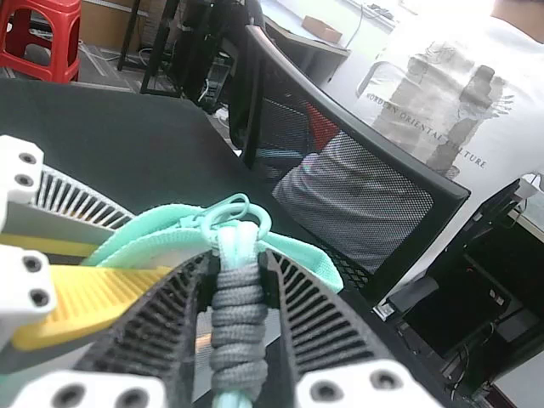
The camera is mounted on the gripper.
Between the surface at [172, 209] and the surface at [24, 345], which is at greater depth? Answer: the surface at [172, 209]
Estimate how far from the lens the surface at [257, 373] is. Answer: about 10.7 centimetres
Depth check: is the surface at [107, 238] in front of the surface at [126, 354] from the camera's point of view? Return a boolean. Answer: false
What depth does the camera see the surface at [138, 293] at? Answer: about 13.3 centimetres
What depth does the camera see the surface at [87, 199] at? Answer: about 14.2 centimetres
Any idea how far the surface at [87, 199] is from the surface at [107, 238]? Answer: about 1.6 centimetres
